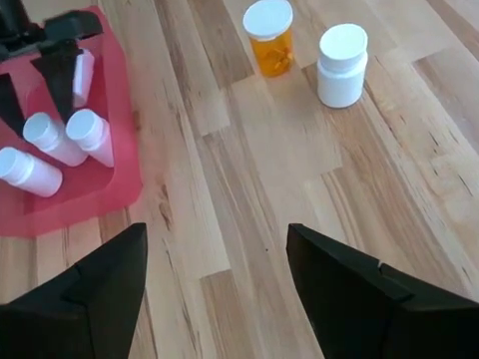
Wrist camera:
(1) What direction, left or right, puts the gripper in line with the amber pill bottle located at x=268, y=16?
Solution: That's right.
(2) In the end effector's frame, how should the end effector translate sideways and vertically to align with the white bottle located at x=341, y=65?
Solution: The alignment correction needed for the white bottle located at x=341, y=65 in the gripper's frame is 110 mm to the right and 51 mm up.
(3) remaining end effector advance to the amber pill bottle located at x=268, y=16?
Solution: Estimated 237 mm.
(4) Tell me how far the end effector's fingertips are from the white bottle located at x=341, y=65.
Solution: About 217 mm from the white bottle located at x=341, y=65.
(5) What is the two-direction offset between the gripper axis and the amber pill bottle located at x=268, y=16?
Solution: To center the amber pill bottle located at x=268, y=16 on the tool axis, the gripper moves 60 mm to the right and 92 mm up.
